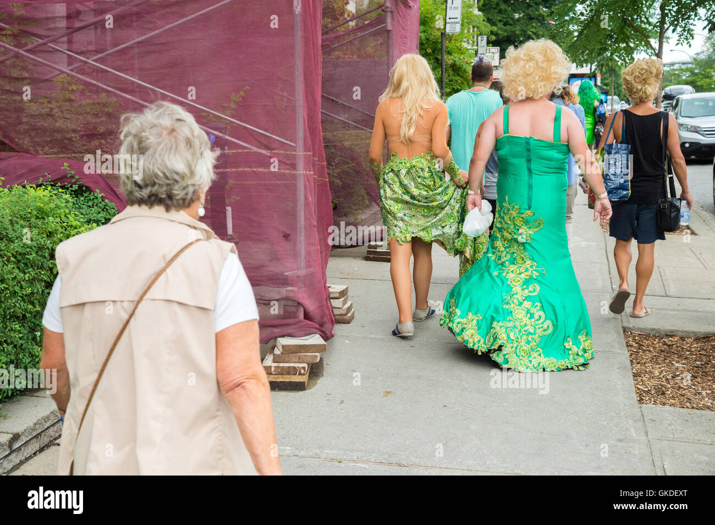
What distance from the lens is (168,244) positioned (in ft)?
5.44

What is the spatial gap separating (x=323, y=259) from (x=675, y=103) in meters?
20.5

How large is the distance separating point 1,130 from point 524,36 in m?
34.3

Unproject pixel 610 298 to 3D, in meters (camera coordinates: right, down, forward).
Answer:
(2.35, 0.33, 6.58)

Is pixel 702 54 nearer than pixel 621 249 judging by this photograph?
No

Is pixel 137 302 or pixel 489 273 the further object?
pixel 489 273

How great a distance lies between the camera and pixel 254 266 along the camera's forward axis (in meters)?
4.68

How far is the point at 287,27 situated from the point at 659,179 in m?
3.28

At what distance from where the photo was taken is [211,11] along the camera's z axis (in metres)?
4.43

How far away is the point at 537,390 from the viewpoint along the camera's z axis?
438 centimetres

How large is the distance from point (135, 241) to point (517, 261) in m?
3.53

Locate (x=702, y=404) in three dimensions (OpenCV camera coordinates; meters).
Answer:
(2.05, 0.84, 4.21)

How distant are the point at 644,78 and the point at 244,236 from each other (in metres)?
3.38

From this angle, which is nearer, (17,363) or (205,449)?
(205,449)

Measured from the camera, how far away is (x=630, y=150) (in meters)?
5.72

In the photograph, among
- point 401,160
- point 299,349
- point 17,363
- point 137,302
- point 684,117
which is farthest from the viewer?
point 684,117

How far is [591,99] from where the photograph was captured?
11469 mm

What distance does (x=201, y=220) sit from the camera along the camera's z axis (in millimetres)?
4715

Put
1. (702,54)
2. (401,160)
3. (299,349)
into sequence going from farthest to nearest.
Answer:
(702,54), (401,160), (299,349)

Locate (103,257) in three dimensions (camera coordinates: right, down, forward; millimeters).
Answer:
(-595, -13, 1660)

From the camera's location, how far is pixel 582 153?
459cm

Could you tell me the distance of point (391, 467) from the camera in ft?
11.0

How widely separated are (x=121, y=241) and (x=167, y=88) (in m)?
3.13
